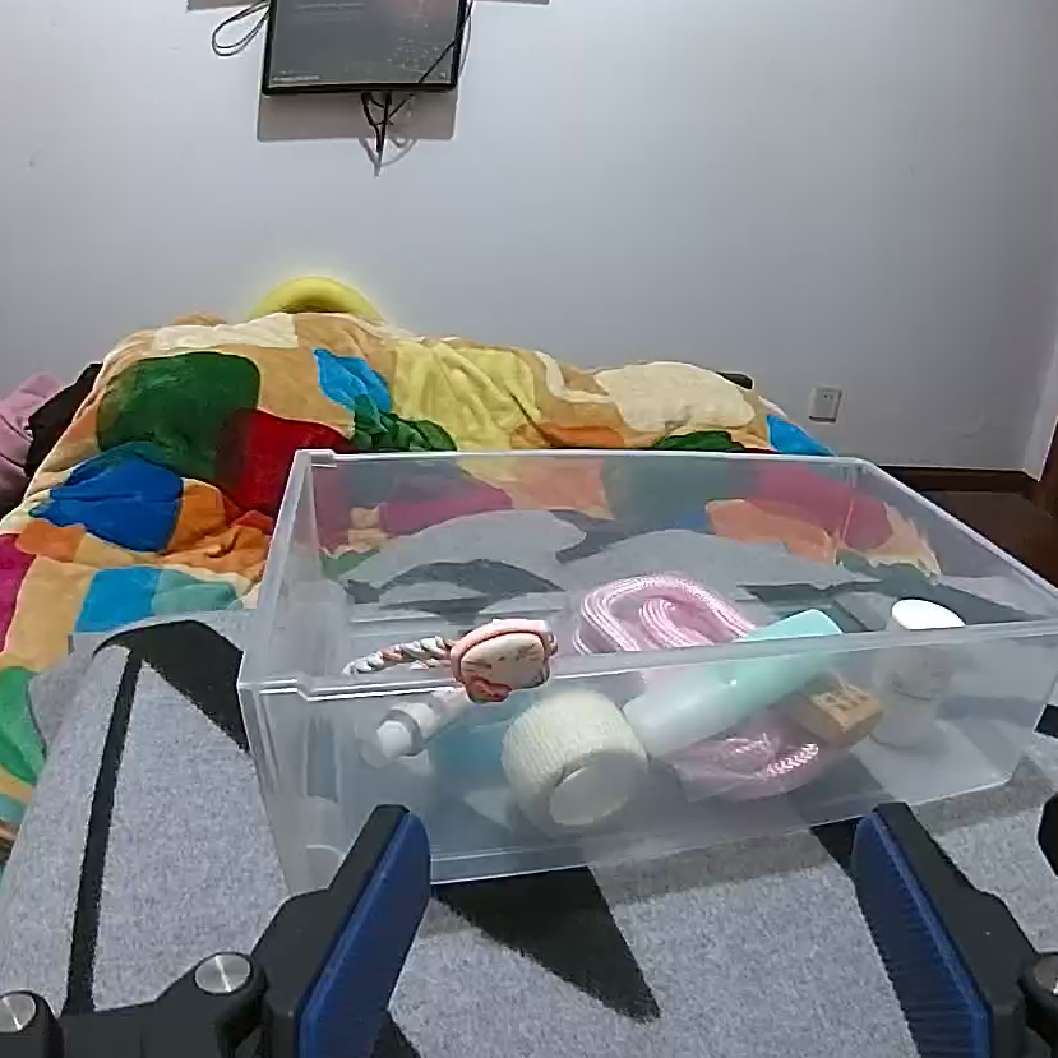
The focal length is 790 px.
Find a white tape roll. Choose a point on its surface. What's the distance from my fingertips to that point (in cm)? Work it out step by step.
Where the fingertips would meet: at (643, 824), depth ≈ 13.1 cm
White tape roll: at (582, 756), depth ≈ 19.3 cm
Ahead = object depth − fingertip depth = 19.3 − 13.1 = 6.2 cm
Right of the fingertips ≈ -1.5 cm
Down from the fingertips ≈ -0.1 cm
Straight-line distance = √(ahead² + right² + down²) = √(6.2² + (-1.5)² + (-0.1)²) = 6.4 cm
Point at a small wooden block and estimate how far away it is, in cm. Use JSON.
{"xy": [837, 707], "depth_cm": 21.3}
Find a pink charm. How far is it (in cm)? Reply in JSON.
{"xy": [506, 663], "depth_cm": 16.3}
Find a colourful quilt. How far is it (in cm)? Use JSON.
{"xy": [198, 458], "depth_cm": 60.9}
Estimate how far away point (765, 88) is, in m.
1.538
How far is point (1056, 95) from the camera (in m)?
1.723
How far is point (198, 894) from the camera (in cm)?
18.4
